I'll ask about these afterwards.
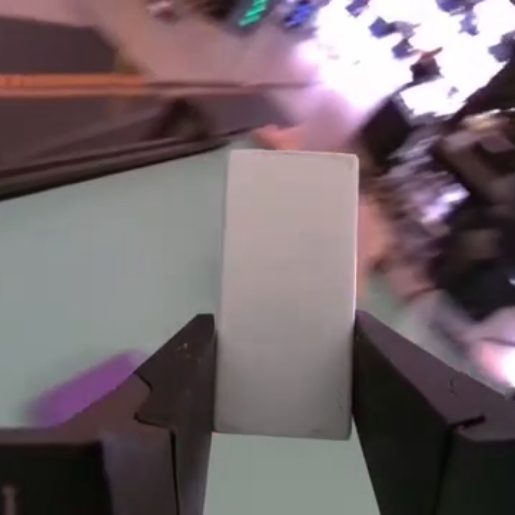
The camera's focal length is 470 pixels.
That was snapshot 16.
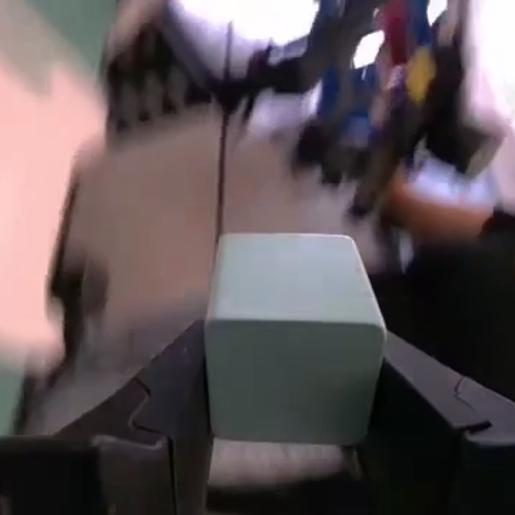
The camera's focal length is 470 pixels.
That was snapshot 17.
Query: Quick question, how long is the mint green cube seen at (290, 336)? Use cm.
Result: 4.6
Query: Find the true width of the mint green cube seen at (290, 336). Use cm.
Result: 3.1
